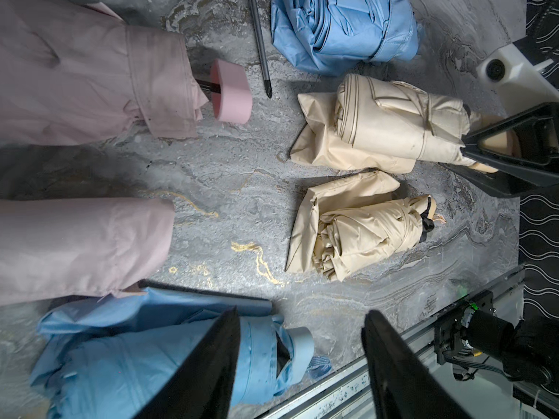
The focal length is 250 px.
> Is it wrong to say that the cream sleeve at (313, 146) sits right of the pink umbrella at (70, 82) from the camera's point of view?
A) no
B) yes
A)
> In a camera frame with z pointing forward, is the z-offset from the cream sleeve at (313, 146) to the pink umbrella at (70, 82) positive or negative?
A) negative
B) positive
A)
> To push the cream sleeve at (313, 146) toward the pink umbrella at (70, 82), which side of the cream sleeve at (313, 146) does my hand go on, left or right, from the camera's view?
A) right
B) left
A)
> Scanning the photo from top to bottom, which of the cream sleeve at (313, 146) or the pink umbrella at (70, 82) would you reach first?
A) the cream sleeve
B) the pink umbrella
B)
